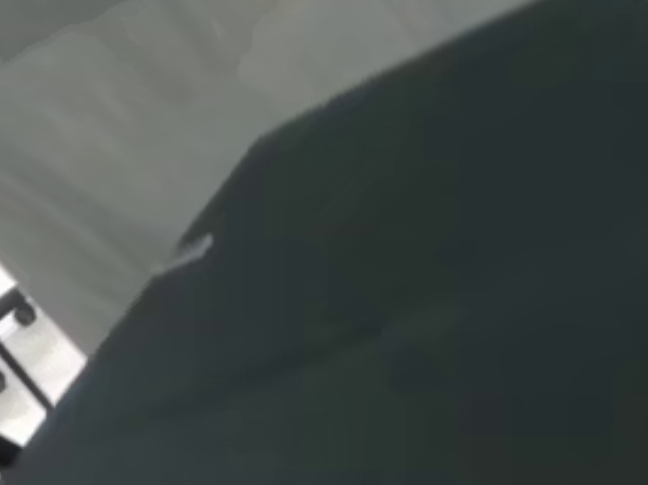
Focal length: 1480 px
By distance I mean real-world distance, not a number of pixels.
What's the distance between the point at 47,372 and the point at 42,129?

~151.9 cm

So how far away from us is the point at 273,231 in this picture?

~83.9 cm

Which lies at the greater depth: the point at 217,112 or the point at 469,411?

The point at 217,112

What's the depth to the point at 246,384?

~67.5 cm

